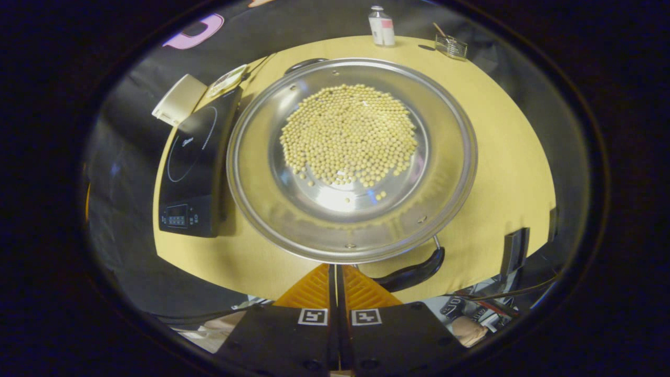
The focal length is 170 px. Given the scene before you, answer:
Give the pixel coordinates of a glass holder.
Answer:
(451,46)

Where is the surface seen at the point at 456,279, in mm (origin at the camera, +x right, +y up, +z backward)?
(162, -135, -148)

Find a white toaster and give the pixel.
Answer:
(179, 99)

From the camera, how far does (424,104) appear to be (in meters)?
0.163

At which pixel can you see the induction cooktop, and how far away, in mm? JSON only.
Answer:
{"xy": [196, 167], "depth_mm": 218}

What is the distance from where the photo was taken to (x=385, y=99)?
0.653 ft

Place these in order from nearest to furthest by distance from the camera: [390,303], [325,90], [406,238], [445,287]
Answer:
[390,303] → [406,238] → [445,287] → [325,90]

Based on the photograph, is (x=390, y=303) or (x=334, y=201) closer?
(x=390, y=303)

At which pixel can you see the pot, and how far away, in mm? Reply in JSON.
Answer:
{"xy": [352, 157], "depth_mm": 200}

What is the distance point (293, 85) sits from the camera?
19.2 cm

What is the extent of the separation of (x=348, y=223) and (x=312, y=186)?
0.068m

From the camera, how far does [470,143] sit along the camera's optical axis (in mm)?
116

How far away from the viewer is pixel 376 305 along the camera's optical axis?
0.073m

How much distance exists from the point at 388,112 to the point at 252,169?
19.4 centimetres

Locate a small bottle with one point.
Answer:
(381,25)

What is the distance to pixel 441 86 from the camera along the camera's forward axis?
12.9 cm

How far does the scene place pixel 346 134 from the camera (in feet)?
0.679

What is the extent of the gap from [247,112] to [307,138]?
0.094 m

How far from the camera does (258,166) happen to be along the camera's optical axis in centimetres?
19.2

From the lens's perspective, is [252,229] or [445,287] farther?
[252,229]

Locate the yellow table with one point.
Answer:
[519, 157]

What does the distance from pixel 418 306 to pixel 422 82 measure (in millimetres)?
240

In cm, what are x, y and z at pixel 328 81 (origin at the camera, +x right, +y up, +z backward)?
(-0.9, 18.0, -20.1)
